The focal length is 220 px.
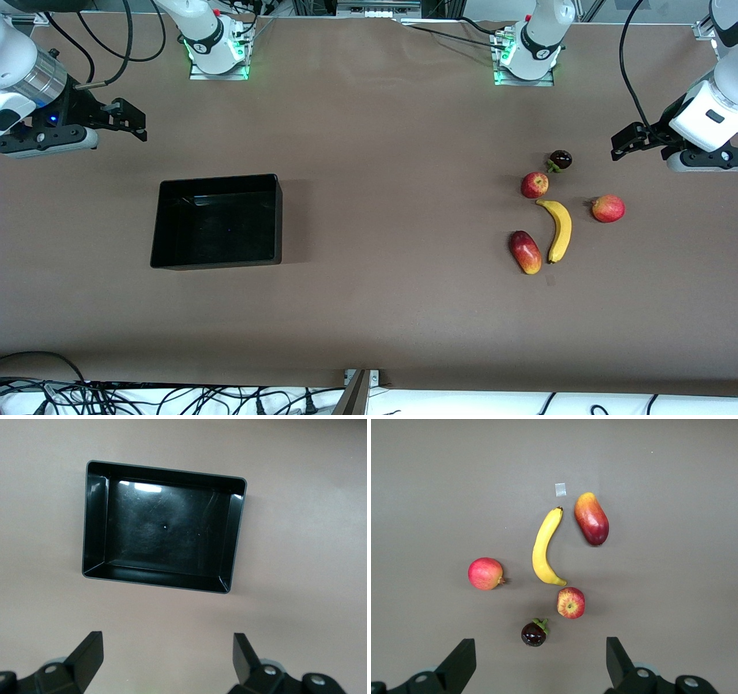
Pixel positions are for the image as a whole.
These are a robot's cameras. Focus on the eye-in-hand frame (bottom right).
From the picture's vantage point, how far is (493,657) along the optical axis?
600 mm

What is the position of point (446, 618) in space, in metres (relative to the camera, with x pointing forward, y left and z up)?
(0.589, 0.293, -0.159)

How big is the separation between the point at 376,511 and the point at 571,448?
50.8 cm

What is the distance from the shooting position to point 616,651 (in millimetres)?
128

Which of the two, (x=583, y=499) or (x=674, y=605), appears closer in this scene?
(x=583, y=499)

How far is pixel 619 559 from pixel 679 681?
0.466 meters

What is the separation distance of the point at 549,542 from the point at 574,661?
32.7cm

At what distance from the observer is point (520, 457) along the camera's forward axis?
20.63 inches

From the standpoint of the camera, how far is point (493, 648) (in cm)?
59.6

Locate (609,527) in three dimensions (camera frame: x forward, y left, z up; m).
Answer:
(0.540, -0.130, 0.076)

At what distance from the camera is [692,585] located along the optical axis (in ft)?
1.812

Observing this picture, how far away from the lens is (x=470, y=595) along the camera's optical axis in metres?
0.577

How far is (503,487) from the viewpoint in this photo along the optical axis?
535 millimetres

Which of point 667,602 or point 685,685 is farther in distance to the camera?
point 667,602

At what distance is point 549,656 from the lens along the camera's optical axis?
0.593 metres

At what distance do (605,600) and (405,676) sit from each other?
59.3 centimetres
